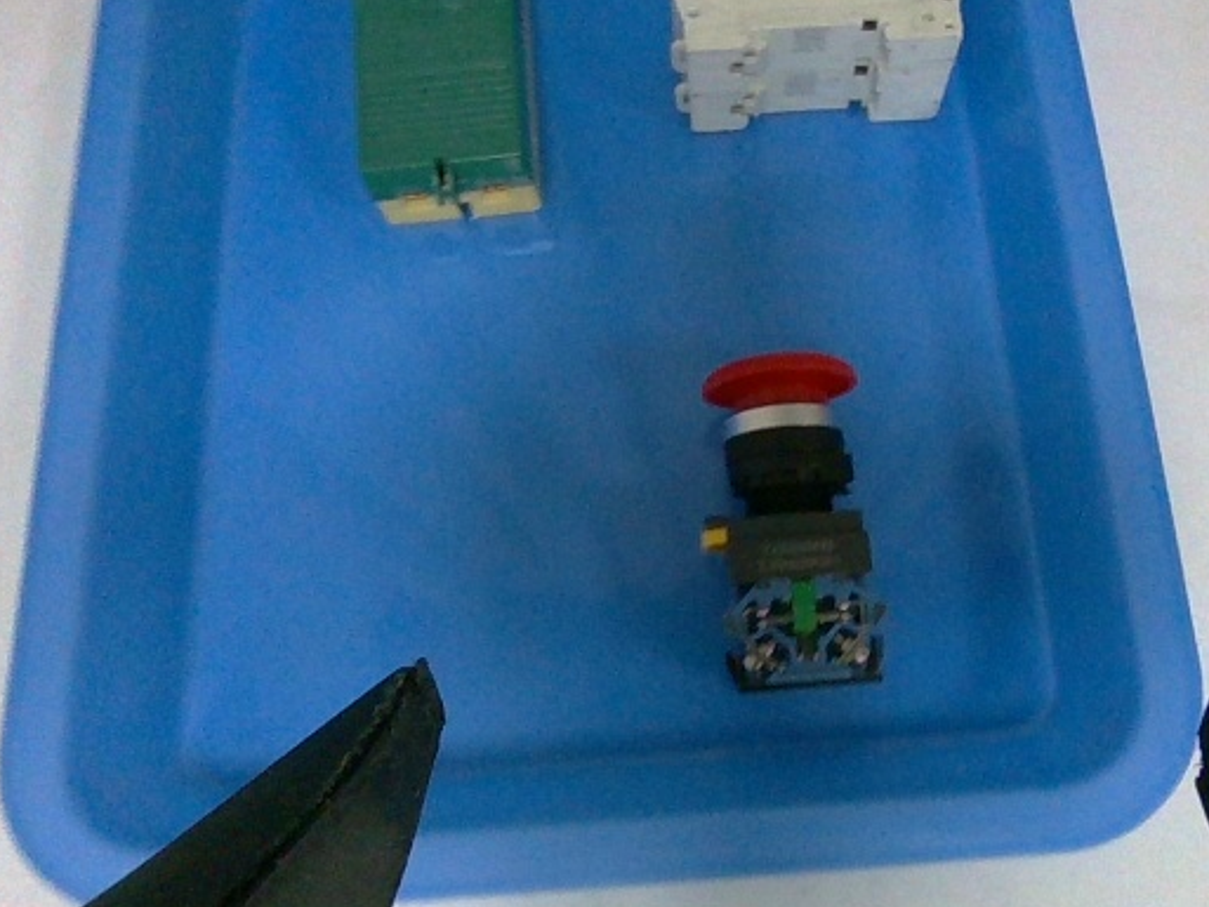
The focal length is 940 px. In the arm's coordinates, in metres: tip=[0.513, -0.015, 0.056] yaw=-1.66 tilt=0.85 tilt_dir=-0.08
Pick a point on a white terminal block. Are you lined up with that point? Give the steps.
White terminal block: at (811, 3)
Where the gripper would land if it went straight down: (747, 743)
Gap right in the image ≈ 0.014 m
Gap up in the image ≈ 0.183 m
Image right, in the arm's axes = (cos(yaw), sin(yaw)) = (cos(-1.66), sin(-1.66)) = (-0.089, -0.996)
Image up, in the arm's axes = (-sin(yaw), cos(yaw)) = (0.996, -0.089)
Move = gap right * image right + gap up * image up = 0.014 * (-0.089, -0.996) + 0.183 * (0.996, -0.089) = (0.181, -0.030) m
Target = tip + move = (0.513, -0.015) + (0.181, -0.030) = (0.694, -0.045) m
Length of the move = sqrt(0.181^2 + (-0.030)^2) = 0.183 m
Lined up (within 0.02 m)? 0.183 >= 0.02, so no
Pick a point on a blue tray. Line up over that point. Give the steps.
Blue tray: at (352, 446)
Where the gripper would land if it went straight down: (747, 743)
Gap right in the image ≈ -0.105 m
Gap up in the image ≈ 0.075 m
Image right, in the arm's axes = (cos(yaw), sin(yaw)) = (cos(-1.66), sin(-1.66)) = (-0.089, -0.996)
Image up, in the arm's axes = (-sin(yaw), cos(yaw)) = (0.996, -0.089)
Move = gap right * image right + gap up * image up = -0.105 * (-0.089, -0.996) + 0.075 * (0.996, -0.089) = (0.084, 0.098) m
Target = tip + move = (0.513, -0.015) + (0.084, 0.098) = (0.597, 0.083) m
Length of the move = sqrt(0.084^2 + 0.098^2) = 0.129 m
Lined up before moving (within 0.02 m)? 0.129 >= 0.02, so no
